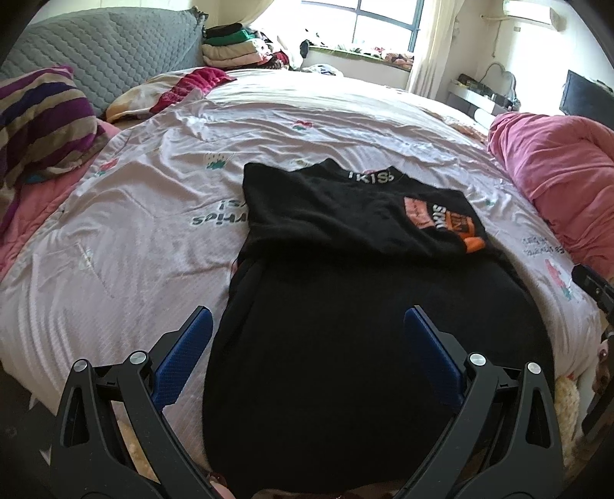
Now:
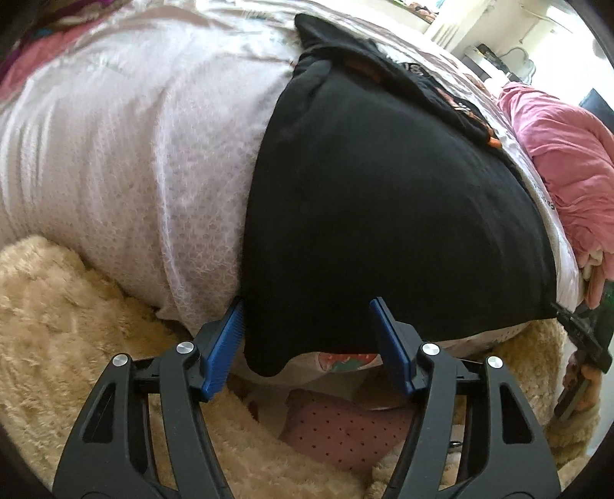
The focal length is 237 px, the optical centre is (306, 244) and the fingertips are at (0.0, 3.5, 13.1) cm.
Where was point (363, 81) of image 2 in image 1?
[303, 267]
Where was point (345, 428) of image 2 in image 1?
out of view
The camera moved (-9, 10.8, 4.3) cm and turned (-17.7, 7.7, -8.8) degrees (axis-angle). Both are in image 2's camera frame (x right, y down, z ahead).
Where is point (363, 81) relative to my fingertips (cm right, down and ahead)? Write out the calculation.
Match in image 1: (303, 267)
Lens distortion: too large to triangulate
Depth by eye ≈ 17.9 cm
Right of the camera ≈ 5.3 cm
Down from the camera ≈ -15.2 cm
Offset = (right, down, depth) − fingertips = (5.3, -15.2, 17.9) − (0.0, 3.5, 13.1) = (5.3, -18.7, 4.8) cm
Between the fingers? no
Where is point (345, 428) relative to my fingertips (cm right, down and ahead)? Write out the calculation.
Match in image 1: out of view, so can't triangulate
Depth by eye ≈ 24.9 cm
Right of the camera ≈ 5.3 cm
Down from the camera ≈ 25.3 cm
Offset = (right, down, depth) − fingertips = (5.3, 25.3, 24.9) − (0.0, 3.5, 13.1) = (5.3, 21.8, 11.8) cm
Between the fingers? no
